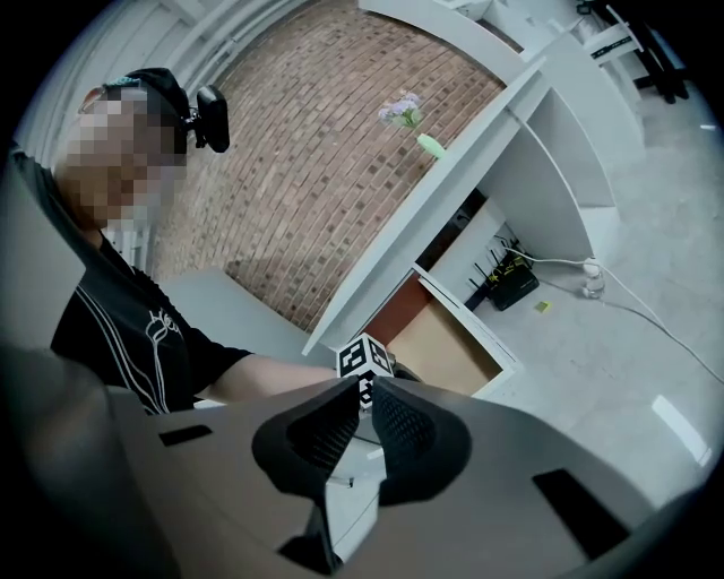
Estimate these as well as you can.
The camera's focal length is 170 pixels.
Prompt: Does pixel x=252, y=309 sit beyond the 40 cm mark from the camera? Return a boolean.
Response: true

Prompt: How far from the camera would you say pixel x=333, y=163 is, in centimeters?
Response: 82.2 cm

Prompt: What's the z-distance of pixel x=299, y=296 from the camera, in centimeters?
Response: 107.6 cm

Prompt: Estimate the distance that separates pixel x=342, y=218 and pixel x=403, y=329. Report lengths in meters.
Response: 0.699 m

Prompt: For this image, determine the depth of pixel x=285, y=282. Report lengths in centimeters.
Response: 104.8 cm

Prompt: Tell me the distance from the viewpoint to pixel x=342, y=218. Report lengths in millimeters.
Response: 918 mm

